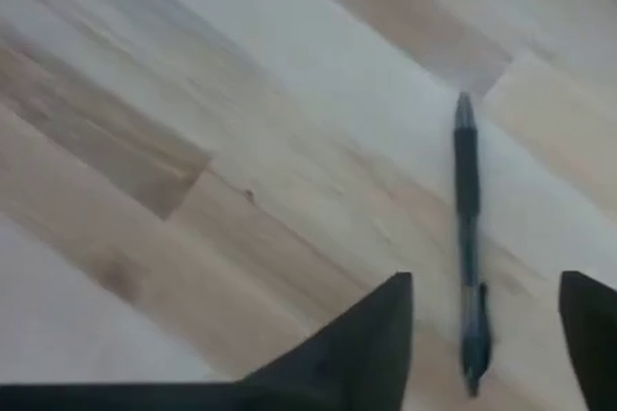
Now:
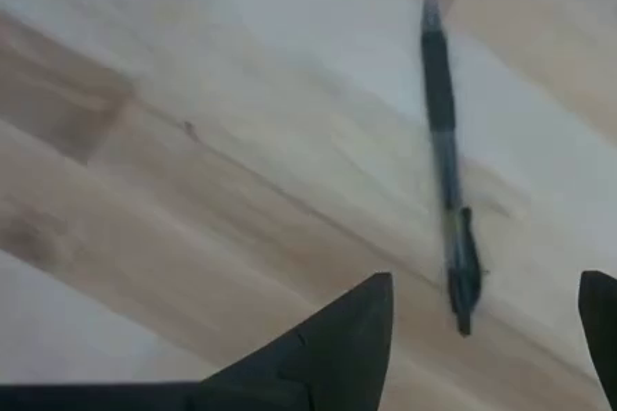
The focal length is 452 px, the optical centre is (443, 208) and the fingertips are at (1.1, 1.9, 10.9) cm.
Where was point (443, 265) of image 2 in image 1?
[458, 331]
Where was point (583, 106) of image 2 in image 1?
[603, 197]
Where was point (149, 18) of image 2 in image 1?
[226, 103]
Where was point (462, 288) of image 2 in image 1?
[474, 353]
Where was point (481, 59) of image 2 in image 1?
[513, 151]
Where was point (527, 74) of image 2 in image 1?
[554, 166]
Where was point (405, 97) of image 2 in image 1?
[437, 182]
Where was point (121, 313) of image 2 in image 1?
[184, 343]
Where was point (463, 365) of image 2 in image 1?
out of view
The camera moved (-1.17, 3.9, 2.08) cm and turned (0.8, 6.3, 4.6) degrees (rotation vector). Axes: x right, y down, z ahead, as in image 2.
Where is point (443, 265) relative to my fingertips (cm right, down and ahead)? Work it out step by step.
Same point in image 1: (458, 331)
Lens distortion: small
Without the rotation = (458, 331) rotated by (-0.8, -6.3, -4.6) degrees = (418, 338)
Parallax in y = 338 - 265 = 73 px
Pixels from centre = 338 - 208 = 130 px
Depth = (focal length × move down - pixels from centre × move ahead) / parallax = (452 × 3.9 - 130 × 2.08) / 73 = (1762.8 - 270.4) / 73 = 1492.4 / 73 = 20.4 cm
Right of the camera = (x - centre x) × depth / focal length = (443 - 443) × 20.4 / 452 = 0.0 cm
Down from the camera = (y - centre y) × depth / focal length = (265 - 208) × 20.4 / 452 = 2.6 cm
Offset = (right, down, depth) - fingertips = (0.0, 2.6, 20.4) - (1.1, 1.9, 10.9) = (-1.1, 0.7, 9.5) cm
If I closed now, would that point be between the fingertips? no
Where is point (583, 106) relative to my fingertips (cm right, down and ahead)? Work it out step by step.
Same point in image 1: (603, 197)
Lens distortion: small
Without the rotation = (603, 197) rotated by (-0.8, -6.3, -4.6) degrees = (548, 193)
Parallax in y = 193 - 106 = 87 px
Pixels from centre = 193 - 208 = -15 px
Depth = (focal length × move down - pixels from centre × move ahead) / parallax = (452 × 3.9 - (-15) × 2.08) / 87 = (1762.8 - (-31.2)) / 87 = 1794 / 87 = 20.6 cm
Right of the camera = (x - centre x) × depth / focal length = (583 - 443) × 20.6 / 452 = 6.4 cm
Down from the camera = (y - centre y) × depth / focal length = (106 - 208) × 20.6 / 452 = -4.6 cm
Offset = (right, down, depth) - fingertips = (6.4, -4.6, 20.6) - (1.1, 1.9, 10.9) = (5.3, -6.5, 9.7) cm
If I closed now, would that point be between the fingertips? no
